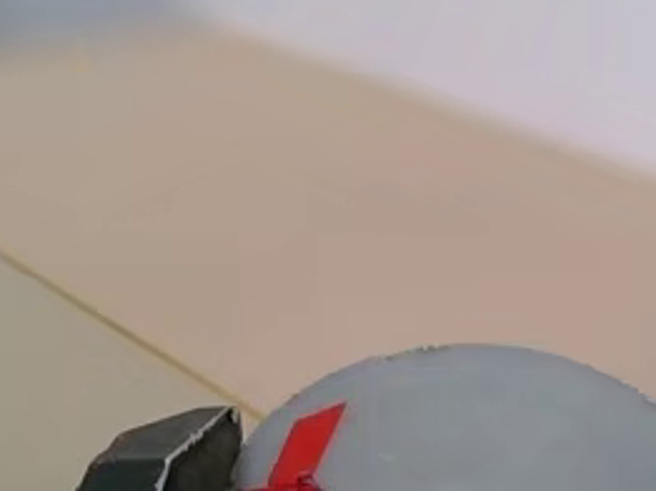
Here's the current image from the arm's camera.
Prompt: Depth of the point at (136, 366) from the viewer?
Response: Depth: 40.8 cm.

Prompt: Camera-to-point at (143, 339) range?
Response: 42.7 cm.

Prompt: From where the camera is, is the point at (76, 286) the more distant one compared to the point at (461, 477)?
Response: yes

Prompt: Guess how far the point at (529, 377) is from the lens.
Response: 10.2 cm or so.

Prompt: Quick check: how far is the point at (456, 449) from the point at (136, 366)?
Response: They're about 32.9 cm apart.

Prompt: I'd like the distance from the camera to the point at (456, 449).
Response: It's about 9.3 cm away.

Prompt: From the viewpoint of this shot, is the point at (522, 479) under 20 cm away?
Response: yes

